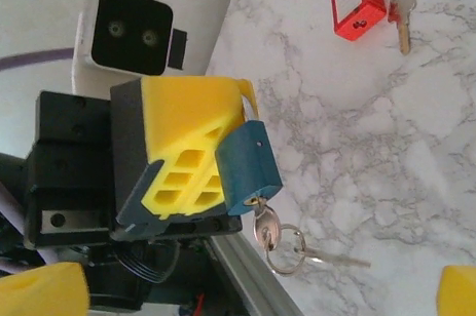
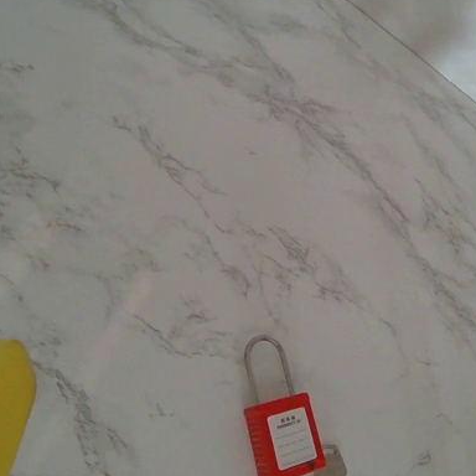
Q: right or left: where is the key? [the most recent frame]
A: Right
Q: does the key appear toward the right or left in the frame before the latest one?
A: Right
